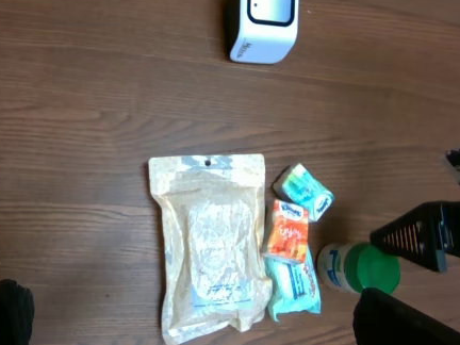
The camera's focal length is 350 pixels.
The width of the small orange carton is 47 mm.
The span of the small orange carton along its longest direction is 75 mm.
